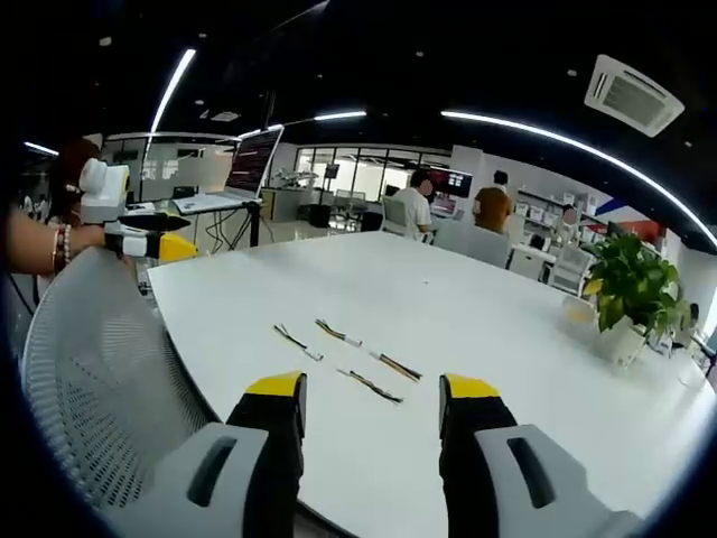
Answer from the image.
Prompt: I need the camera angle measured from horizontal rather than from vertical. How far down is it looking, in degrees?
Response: 19 deg

